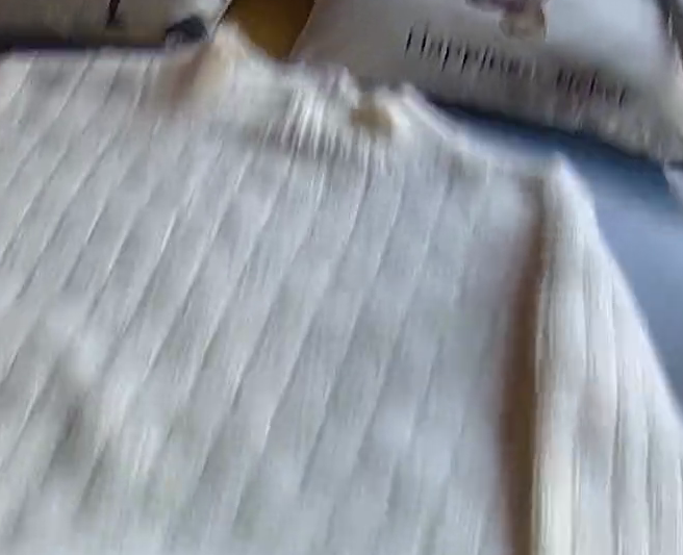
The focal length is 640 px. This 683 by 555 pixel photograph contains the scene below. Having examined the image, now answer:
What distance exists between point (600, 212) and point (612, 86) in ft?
1.472

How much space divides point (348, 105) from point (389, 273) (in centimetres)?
12.0

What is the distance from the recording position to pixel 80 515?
18.7 cm

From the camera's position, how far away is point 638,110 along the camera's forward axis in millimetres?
731

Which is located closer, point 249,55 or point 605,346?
point 605,346

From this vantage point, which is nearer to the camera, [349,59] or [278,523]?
[278,523]

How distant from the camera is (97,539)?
182 mm

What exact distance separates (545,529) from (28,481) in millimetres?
182

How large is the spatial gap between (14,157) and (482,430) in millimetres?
264

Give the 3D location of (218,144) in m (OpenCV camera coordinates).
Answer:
(-0.061, -0.071, 0.329)

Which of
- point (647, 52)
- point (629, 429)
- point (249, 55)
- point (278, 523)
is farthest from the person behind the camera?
point (647, 52)

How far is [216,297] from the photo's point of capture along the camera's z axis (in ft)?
0.848

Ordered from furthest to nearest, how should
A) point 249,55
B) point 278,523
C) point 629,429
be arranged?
point 249,55, point 629,429, point 278,523

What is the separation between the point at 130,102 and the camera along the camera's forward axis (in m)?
0.344

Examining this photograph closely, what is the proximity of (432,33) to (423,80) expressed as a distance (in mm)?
61

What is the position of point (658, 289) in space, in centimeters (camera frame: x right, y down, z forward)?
(18.4, -0.3, 34.0)

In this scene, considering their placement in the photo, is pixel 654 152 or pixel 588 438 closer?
pixel 588 438

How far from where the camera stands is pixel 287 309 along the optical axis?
26.0 centimetres

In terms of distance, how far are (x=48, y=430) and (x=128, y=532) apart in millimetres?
51

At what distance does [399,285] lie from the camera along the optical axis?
0.278m

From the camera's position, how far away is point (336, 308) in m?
0.264

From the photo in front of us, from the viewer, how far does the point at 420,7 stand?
2.443ft

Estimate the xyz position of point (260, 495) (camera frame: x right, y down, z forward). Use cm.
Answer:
(-2.6, 7.2, 20.4)
